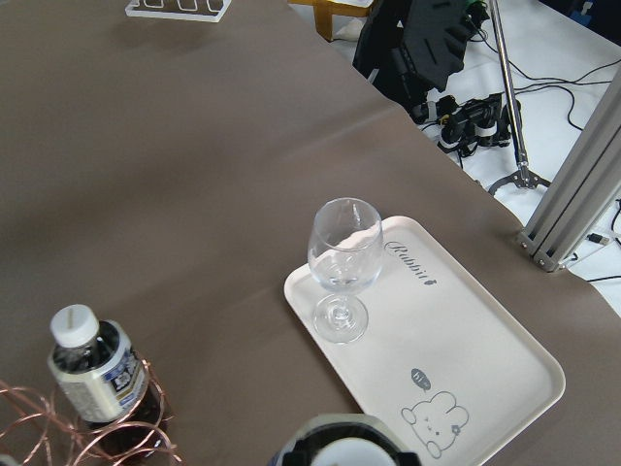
sensor-to-surface at 265,329 distance (cm):
56.6
the surface at 317,204 or the surface at 176,102 in front:
surface at 317,204
the surface at 227,141 camera distance (cm):
77.5
camera range to the surface at 127,360 (cm):
40.1
measured depth of the surface at 323,306 (cm):
57.8
measured depth of the surface at 500,240 (cm):
63.6
